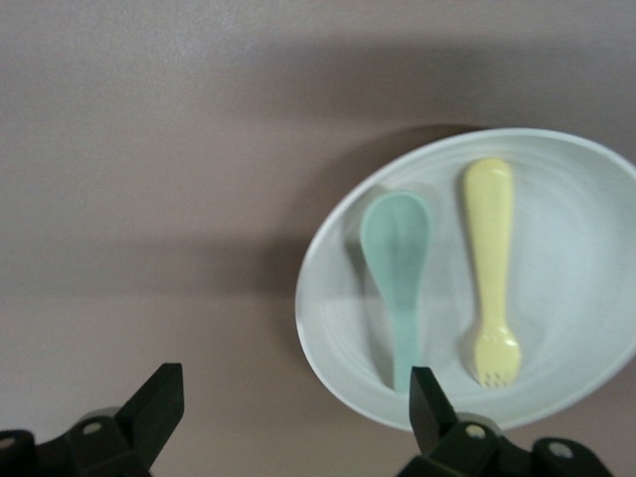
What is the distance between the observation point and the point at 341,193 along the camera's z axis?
0.205m

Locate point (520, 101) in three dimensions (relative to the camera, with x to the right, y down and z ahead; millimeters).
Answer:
(96, -68, 184)

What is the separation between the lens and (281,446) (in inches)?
11.31

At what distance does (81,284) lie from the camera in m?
0.226

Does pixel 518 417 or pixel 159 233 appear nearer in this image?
pixel 159 233

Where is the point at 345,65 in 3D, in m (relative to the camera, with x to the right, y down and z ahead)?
(0.011, -0.082, 0.176)

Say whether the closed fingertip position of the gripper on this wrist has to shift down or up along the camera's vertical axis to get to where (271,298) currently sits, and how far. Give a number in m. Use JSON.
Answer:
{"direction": "up", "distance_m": 0.029}

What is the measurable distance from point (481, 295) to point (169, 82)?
0.667ft

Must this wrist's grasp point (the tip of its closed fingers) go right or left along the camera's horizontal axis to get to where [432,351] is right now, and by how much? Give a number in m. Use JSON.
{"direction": "right", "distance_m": 0.083}

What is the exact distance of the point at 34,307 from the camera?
232 millimetres

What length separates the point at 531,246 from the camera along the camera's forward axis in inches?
8.57

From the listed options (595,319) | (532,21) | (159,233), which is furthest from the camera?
(595,319)

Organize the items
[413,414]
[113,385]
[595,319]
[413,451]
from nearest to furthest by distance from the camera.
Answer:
[413,414] < [595,319] < [113,385] < [413,451]

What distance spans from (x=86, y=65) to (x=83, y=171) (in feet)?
0.170

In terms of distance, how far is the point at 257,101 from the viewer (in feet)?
0.601

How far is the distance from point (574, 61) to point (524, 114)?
0.098 feet

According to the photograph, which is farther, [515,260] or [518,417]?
[518,417]

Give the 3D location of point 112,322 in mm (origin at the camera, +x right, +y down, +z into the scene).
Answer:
(-130, 50, 238)

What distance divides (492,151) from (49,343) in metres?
0.287

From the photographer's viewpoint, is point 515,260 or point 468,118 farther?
point 515,260

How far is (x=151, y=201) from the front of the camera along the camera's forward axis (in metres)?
0.205

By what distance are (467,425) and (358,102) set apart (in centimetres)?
14.3

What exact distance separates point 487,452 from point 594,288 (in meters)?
0.179

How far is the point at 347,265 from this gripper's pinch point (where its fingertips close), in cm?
8.0

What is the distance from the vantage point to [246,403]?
26.9 centimetres

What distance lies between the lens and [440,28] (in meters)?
0.170

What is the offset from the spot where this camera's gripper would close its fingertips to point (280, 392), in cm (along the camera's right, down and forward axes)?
(-1.7, 4.0, 10.0)
